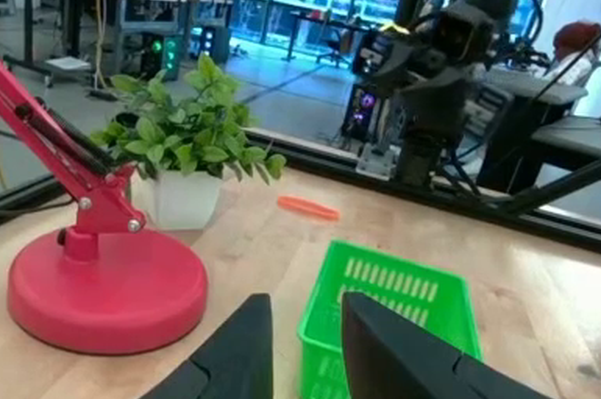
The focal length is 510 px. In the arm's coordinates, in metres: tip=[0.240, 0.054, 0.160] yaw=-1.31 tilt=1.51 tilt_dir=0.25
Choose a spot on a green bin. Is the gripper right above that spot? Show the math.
Green bin: at (417, 290)
Where the gripper would land: below the picture
Offset right in the picture ≈ 0.149 m
Offset up in the picture ≈ 0.267 m
Picture right, in the arm's axes = (cos(yaw), sin(yaw)) = (cos(-1.31), sin(-1.31)) = (0.258, -0.966)
Picture up, in the arm's axes = (-sin(yaw), cos(yaw)) = (0.966, 0.258)
Move = offset right * picture right + offset up * picture up = 0.149 * (0.258, -0.966) + 0.267 * (0.966, 0.258) = (0.296, -0.075) m
Goal = tip + move = (0.240, 0.054) + (0.296, -0.075) = (0.536, -0.021) m
Length of the move = sqrt(0.296^2 + (-0.075)^2) = 0.305 m
Lined up (within 0.02 m)? 0.305 >= 0.02, so no
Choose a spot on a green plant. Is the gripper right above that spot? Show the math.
Green plant: at (184, 137)
Where the gripper would land: below the picture
Offset right in the picture ≈ -0.063 m
Offset up in the picture ≈ 0.338 m
Picture right, in the arm's axes = (cos(yaw), sin(yaw)) = (cos(-1.31), sin(-1.31)) = (0.258, -0.966)
Picture up, in the arm's axes = (-sin(yaw), cos(yaw)) = (0.966, 0.258)
Move = offset right * picture right + offset up * picture up = -0.063 * (0.258, -0.966) + 0.338 * (0.966, 0.258) = (0.310, 0.148) m
Goal = tip + move = (0.240, 0.054) + (0.310, 0.148) = (0.550, 0.202) m
Length of the move = sqrt(0.310^2 + 0.148^2) = 0.344 m
Lined up (within 0.02 m)? 0.344 >= 0.02, so no
